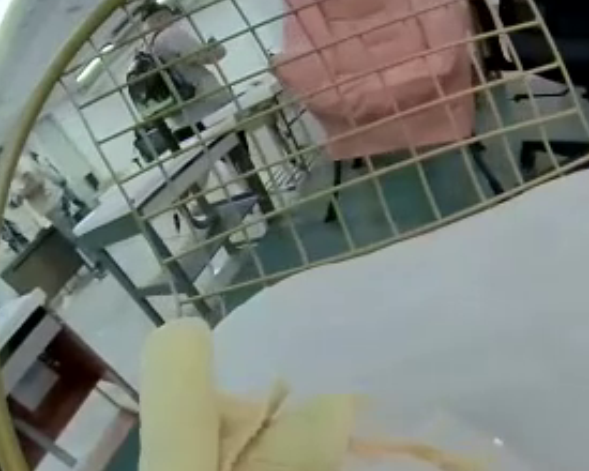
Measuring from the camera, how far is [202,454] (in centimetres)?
7.1

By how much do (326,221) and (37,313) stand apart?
3.671 feet

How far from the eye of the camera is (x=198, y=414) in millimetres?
79

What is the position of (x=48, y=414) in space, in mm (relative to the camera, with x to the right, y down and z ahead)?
(-766, 524, 695)

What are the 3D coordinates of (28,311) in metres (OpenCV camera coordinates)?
(-0.599, 0.131, 0.561)

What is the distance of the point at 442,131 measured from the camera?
1.067 meters

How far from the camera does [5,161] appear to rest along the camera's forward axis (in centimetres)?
18.8

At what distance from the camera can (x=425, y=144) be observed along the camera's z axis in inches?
43.44

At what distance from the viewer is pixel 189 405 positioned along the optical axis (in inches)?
3.17

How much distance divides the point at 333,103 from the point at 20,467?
114.8cm

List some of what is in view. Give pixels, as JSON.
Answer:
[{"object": "cloth", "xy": [232, 446]}]

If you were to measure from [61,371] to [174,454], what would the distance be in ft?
3.729

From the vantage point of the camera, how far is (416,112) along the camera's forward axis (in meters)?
1.050

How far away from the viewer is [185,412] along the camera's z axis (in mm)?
79
